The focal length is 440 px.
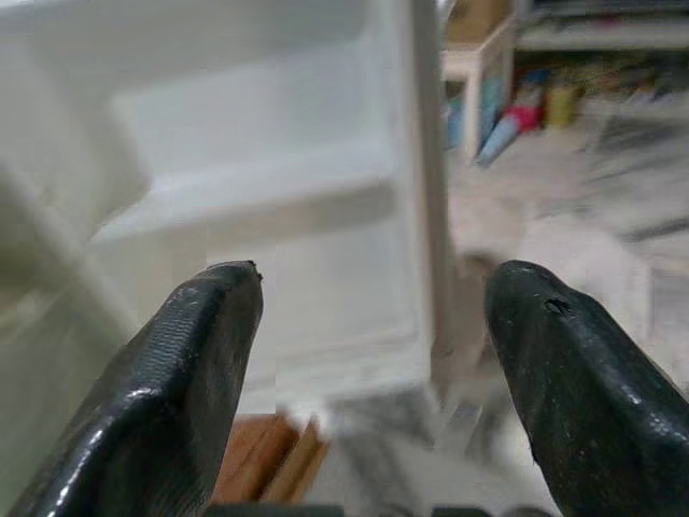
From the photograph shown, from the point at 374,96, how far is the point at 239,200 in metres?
0.174

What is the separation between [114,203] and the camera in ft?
1.549

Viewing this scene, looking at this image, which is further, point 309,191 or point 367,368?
point 367,368

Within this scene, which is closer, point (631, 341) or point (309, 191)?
point (631, 341)

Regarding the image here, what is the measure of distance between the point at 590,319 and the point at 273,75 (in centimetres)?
42.0

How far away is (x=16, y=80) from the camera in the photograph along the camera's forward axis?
1.235 ft

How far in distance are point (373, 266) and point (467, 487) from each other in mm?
501

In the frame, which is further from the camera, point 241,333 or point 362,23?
point 362,23

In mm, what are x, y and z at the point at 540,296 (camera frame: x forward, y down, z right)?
(78, 7, 34)

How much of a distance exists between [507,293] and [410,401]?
897 mm

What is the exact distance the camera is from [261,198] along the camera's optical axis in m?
0.466

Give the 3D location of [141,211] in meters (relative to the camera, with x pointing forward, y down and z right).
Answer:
(0.478, -0.051, -0.225)

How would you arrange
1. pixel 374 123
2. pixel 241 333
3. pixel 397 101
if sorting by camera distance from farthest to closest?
pixel 374 123
pixel 397 101
pixel 241 333

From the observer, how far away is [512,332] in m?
0.089

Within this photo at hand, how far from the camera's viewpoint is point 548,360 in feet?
0.244

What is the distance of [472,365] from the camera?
38.24 inches

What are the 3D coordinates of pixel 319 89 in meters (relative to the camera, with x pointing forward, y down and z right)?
(0.436, -0.166, -0.029)

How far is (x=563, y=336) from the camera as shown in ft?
0.229

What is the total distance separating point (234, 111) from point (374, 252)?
233 millimetres

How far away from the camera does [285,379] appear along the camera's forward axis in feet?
2.189

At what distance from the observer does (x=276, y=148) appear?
18.71 inches

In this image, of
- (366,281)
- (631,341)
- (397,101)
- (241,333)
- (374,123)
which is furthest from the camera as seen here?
(366,281)

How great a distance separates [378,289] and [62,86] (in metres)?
0.412
